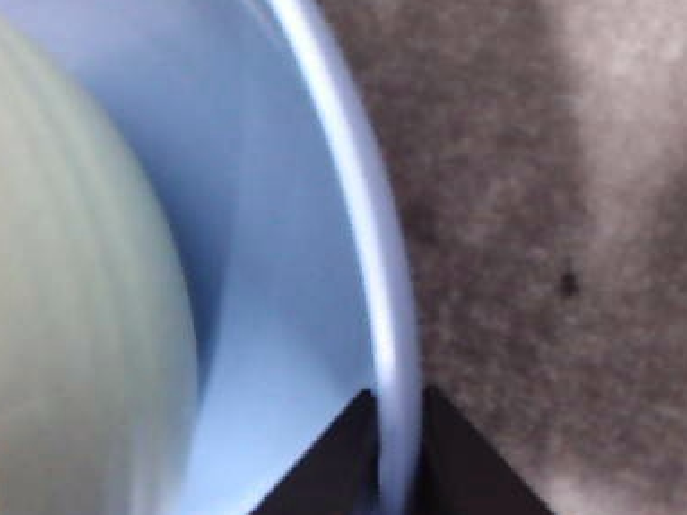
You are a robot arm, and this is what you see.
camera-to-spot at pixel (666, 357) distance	11 centimeters
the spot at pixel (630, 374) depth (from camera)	11 centimeters
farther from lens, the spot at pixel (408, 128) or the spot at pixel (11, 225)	the spot at pixel (408, 128)
